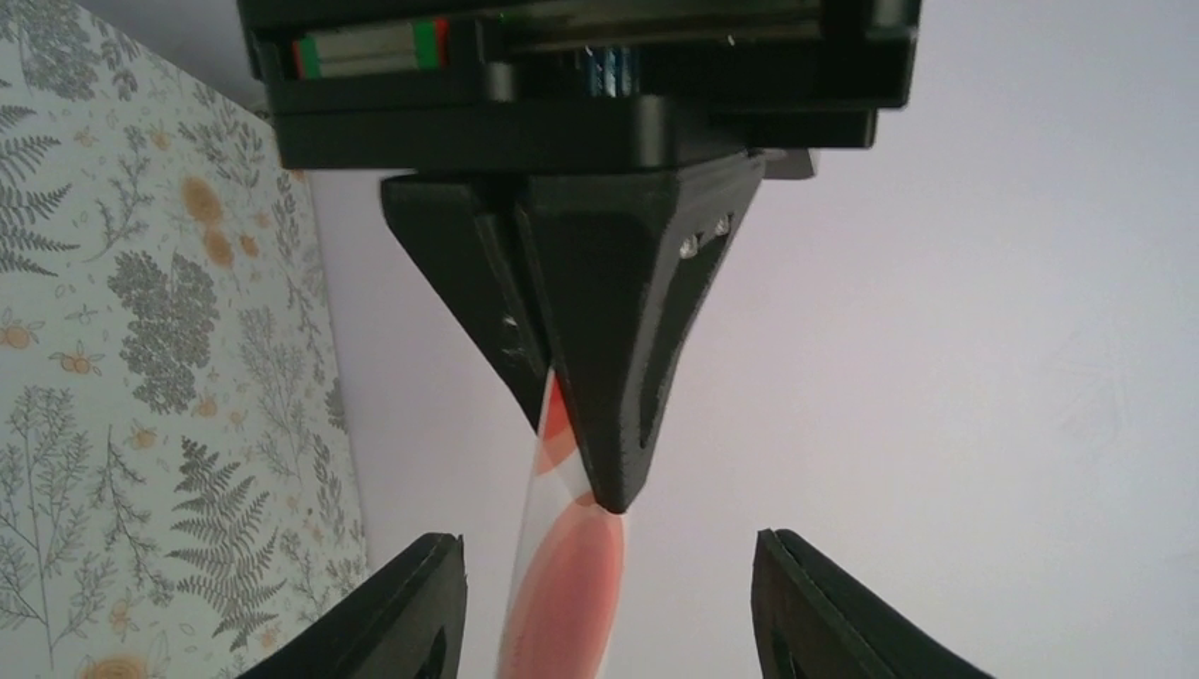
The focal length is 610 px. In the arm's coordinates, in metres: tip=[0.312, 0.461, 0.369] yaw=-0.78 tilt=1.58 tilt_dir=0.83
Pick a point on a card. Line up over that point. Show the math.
Card: at (571, 600)
Where the gripper would land: left of the image
Gap right in the image ≈ 0.022 m
Gap up in the image ≈ 0.016 m
Image right, in the arm's axes = (cos(yaw), sin(yaw)) = (cos(-0.78), sin(-0.78)) = (0.711, -0.703)
Image up, in the arm's axes = (-sin(yaw), cos(yaw)) = (0.703, 0.711)
Move = gap right × image right + gap up × image up = 0.022 × (0.711, -0.703) + 0.016 × (0.703, 0.711) = (0.027, -0.004) m
Target = tip + move = (0.312, 0.461) + (0.027, -0.004) = (0.339, 0.457) m
Distance to move = √(0.027² + (-0.004)²) = 0.027 m
Already lined up (within 0.02 m)? 0.027 ≥ 0.02, so no
